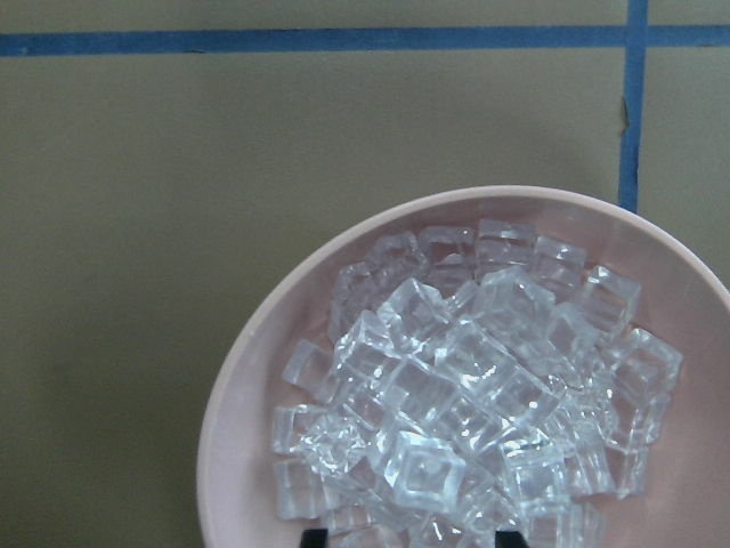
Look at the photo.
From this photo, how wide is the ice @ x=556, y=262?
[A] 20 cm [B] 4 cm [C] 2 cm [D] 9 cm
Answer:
[C] 2 cm
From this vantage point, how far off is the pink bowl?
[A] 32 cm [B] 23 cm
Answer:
[B] 23 cm
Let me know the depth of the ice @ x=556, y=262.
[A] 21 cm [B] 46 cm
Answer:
[A] 21 cm
